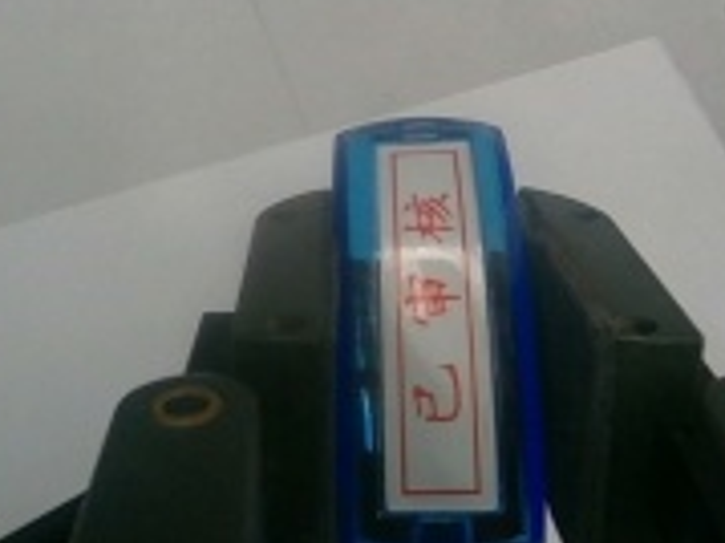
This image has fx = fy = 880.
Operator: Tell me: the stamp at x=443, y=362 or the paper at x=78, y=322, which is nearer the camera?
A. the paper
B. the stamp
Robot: B.
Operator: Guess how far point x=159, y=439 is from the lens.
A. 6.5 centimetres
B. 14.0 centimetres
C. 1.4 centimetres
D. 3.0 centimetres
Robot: A.
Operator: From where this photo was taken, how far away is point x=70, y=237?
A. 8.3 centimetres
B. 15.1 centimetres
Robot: B.
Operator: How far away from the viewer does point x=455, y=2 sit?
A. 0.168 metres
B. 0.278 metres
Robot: A.
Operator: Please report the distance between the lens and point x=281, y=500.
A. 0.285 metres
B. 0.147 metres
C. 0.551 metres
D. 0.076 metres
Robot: D.
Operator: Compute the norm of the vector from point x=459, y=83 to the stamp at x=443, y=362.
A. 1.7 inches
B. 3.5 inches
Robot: B.
